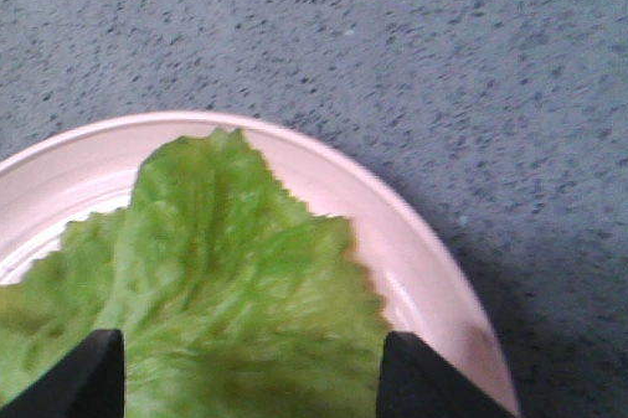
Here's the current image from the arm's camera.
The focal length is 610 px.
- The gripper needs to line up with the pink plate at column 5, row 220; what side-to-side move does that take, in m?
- 0.080 metres to the left or so.
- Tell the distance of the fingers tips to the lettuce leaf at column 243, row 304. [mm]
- Around 51 millimetres to the lettuce leaf at column 243, row 304.
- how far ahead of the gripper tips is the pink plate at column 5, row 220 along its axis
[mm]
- 88 millimetres in the pointing direction.
